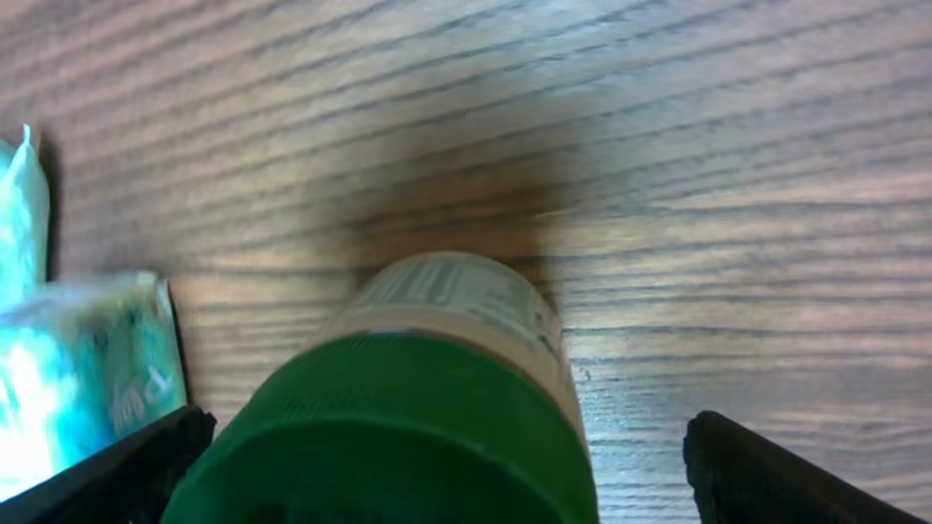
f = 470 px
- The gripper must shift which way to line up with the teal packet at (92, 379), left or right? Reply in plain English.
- From the hand's current position, the teal packet at (92, 379) is to the left.
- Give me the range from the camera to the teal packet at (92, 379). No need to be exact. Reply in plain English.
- From where the picture was taken, the teal packet at (92, 379) is about 118 mm away.
